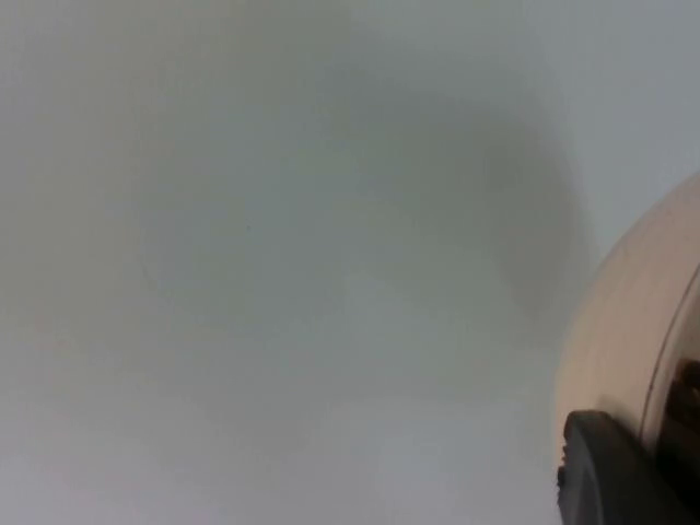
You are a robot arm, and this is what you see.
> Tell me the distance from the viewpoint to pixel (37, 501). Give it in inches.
I'd say 8.4 inches.
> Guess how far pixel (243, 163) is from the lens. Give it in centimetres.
Estimated at 23.0 centimetres.
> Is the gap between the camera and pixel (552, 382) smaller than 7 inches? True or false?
false
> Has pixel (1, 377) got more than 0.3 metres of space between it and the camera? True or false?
false
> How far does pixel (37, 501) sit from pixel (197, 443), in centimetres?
About 5.1 centimetres apart.
